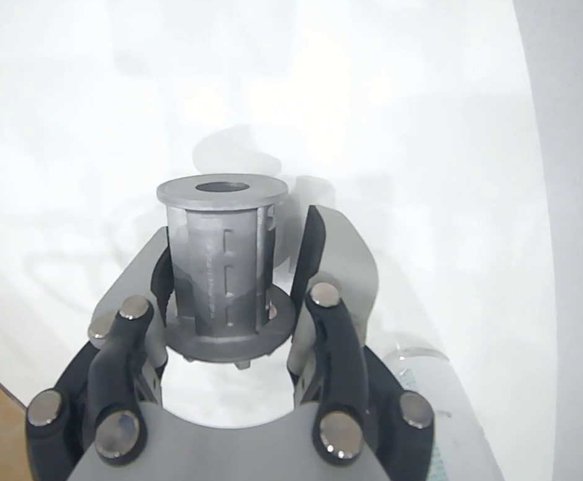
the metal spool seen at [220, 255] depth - 9.1 cm
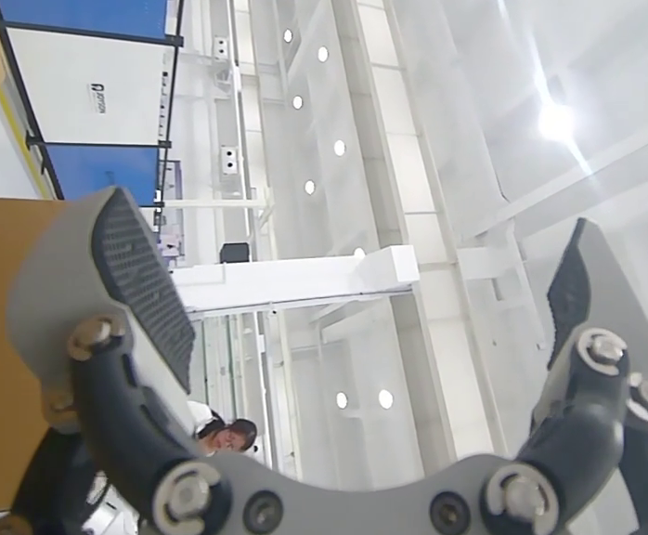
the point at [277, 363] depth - 820.0 cm
